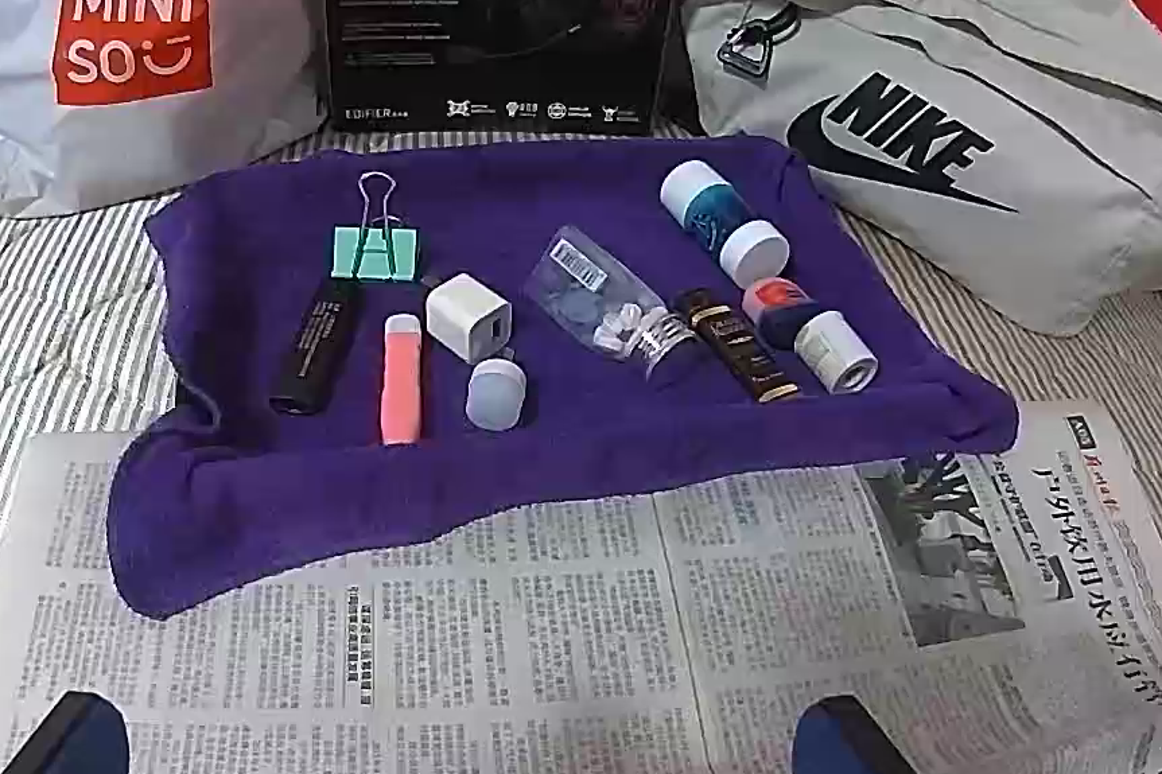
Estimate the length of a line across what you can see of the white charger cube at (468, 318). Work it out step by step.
Physical span ≈ 4.0 cm
Endpoints: (431, 292), (505, 344)
Apparent span = √((505 − 431)² + (344 − 292)²) = 90 px
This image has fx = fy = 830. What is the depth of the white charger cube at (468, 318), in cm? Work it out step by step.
Depth = focal length × physical span ÷ apparent span = 830 × 4.0 ÷ 90 = 36.9 cm
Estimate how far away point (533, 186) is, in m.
0.439
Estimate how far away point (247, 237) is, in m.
0.407
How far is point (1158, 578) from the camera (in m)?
0.296
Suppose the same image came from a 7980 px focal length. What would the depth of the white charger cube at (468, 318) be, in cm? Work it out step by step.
Depth = focal length × physical span ÷ apparent span = 7980 × 4.0 ÷ 90 = 354.7 cm
